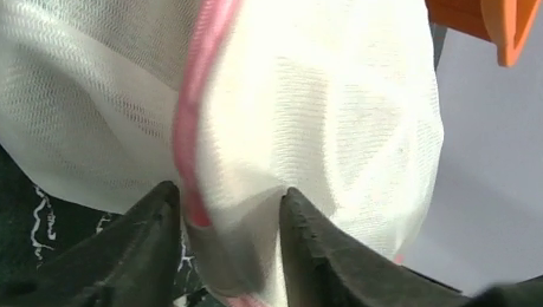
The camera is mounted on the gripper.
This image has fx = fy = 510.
the point at column 57, row 283 range from camera (cm) ... 7.6
nearer of the point at column 127, row 239 and the point at column 288, row 200 ... point at column 127, row 239
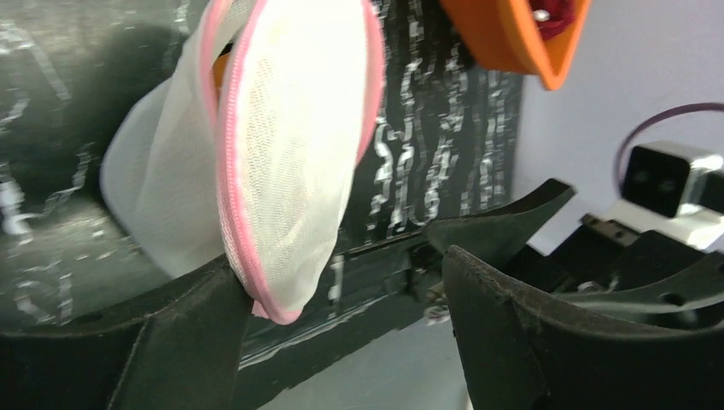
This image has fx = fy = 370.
the point at column 229, row 97 range from camera (cm) ... 10.3
nearer of the point at column 435, row 386 and the point at column 198, row 327 ... point at column 198, row 327
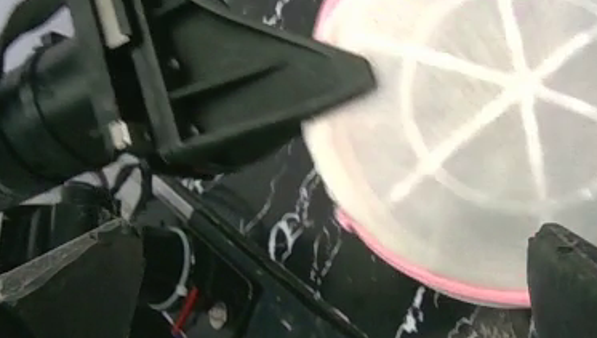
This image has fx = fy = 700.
the point at column 234, row 297 range from camera (cm) ... 51.7
nearer of the point at column 309, row 271 and the point at column 477, row 180 ... point at column 477, row 180
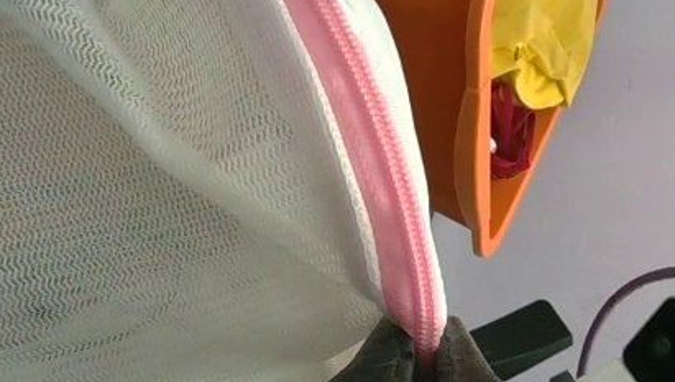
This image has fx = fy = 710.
the point at column 330, row 312 range from camera (cm) ... 14.2
nearer of the point at column 5, row 82 and the point at column 447, row 374 ... point at column 447, row 374
